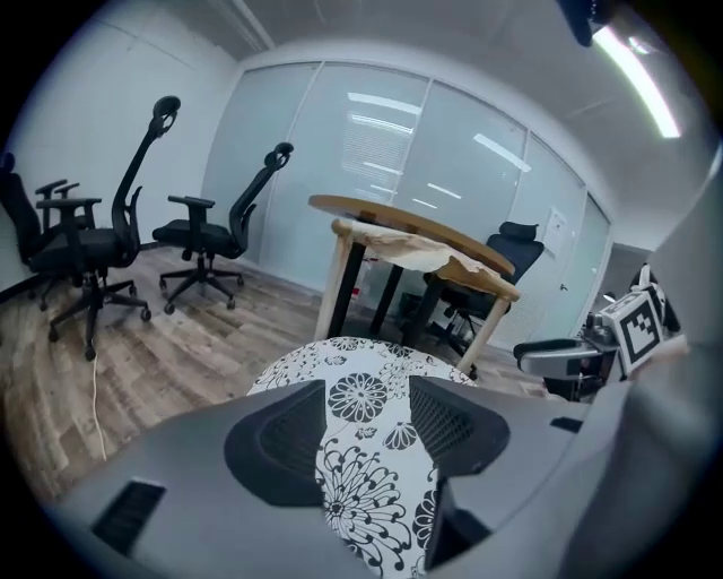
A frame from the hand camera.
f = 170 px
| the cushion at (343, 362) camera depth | 0.287m |
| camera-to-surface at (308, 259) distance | 1.556m |
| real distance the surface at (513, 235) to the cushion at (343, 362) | 1.550m |
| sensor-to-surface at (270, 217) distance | 1.456m |
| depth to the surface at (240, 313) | 0.934m |
